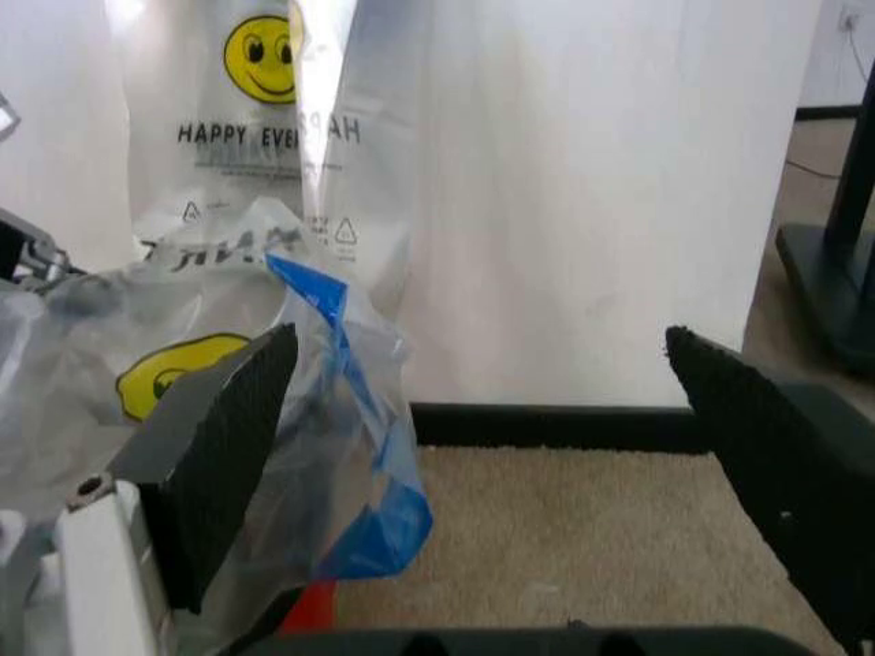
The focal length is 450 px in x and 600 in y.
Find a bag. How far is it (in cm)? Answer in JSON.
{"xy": [360, 60], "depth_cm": 35.2}
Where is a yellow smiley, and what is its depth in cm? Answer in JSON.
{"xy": [256, 47], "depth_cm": 43.9}
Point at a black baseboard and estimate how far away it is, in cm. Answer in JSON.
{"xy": [445, 424], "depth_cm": 60.4}
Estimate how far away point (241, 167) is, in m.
0.479
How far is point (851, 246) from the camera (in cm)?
83.2
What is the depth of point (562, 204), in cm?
49.4
